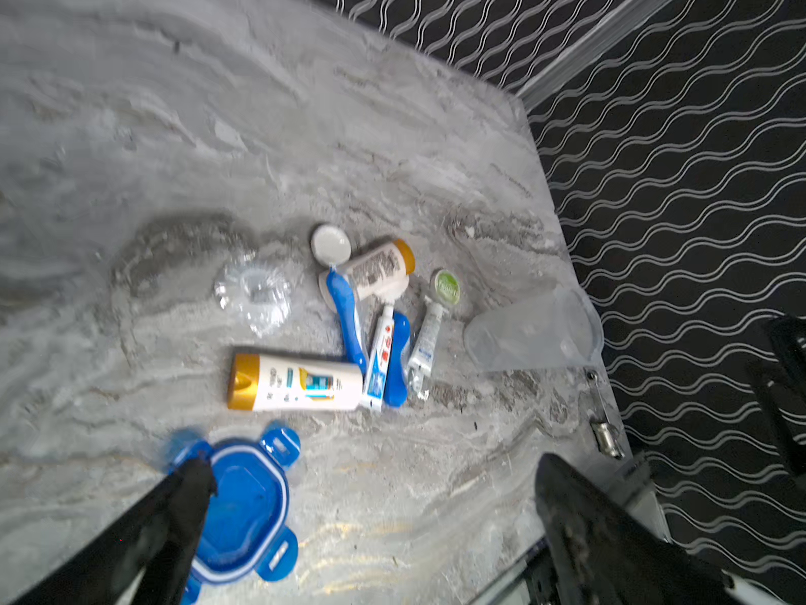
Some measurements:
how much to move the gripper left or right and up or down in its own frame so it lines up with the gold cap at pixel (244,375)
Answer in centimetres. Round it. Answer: left: 10 centimetres, down: 10 centimetres
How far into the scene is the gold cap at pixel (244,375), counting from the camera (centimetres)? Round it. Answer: about 27 centimetres
